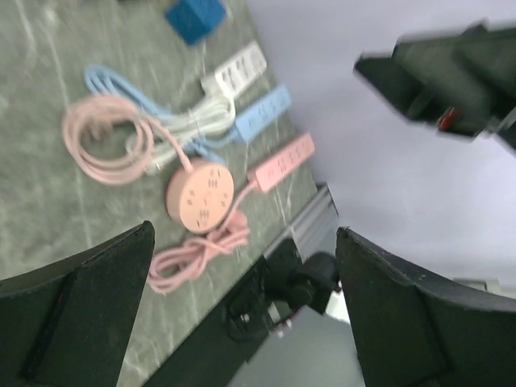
The separation between the fingertips and the white socket strip at (243, 68) measures 434 millimeters.
The approach-axis offset between the TCP and the pink socket at (199, 195) is 188 millimeters.
Lining my fingers up with the pink socket at (199, 195) takes a sideways move of 74 millimeters to the left.
